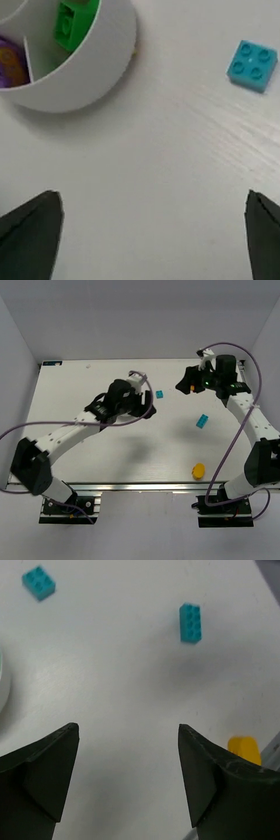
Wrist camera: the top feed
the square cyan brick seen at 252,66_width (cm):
3.5
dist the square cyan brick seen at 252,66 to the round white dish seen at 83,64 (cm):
13.7
